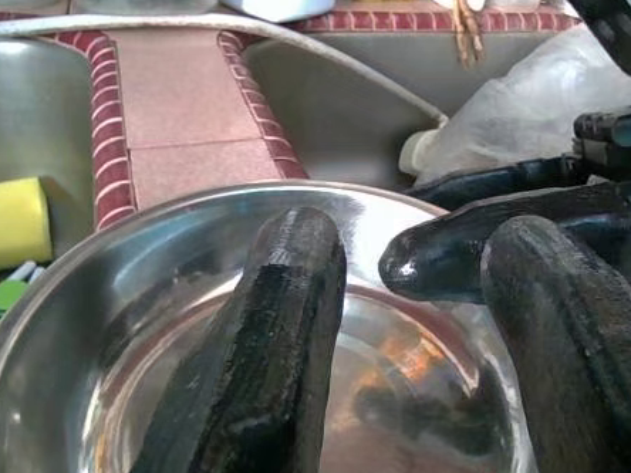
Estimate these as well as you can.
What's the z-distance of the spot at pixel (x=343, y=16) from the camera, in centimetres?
It's 45.8 cm away.
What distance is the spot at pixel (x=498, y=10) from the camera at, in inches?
Around 19.9 in.
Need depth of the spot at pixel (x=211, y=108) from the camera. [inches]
The spot at pixel (x=211, y=108) sits about 11.9 in away.
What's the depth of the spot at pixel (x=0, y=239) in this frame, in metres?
It's roughly 0.415 m from the lens.
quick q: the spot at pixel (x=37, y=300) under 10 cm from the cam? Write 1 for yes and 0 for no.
0
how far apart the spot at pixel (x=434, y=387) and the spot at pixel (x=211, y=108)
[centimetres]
Best guess: 19.0 cm.
